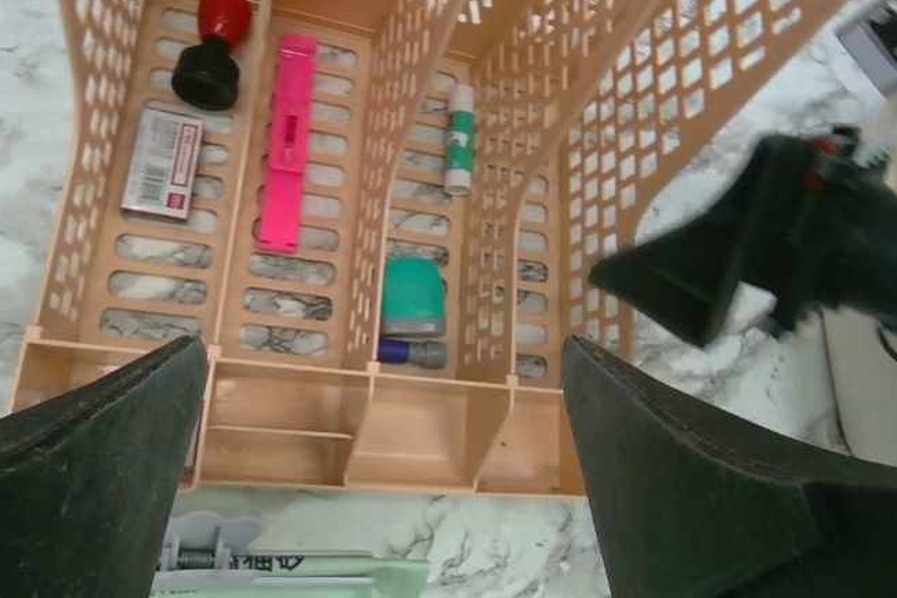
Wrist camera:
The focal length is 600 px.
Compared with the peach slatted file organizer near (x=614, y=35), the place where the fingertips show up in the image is lower.
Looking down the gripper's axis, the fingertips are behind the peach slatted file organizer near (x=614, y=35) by 20.6 cm.
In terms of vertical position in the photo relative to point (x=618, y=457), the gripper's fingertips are further up.
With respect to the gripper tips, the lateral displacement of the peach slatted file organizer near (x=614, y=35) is 11.3 cm to the right.
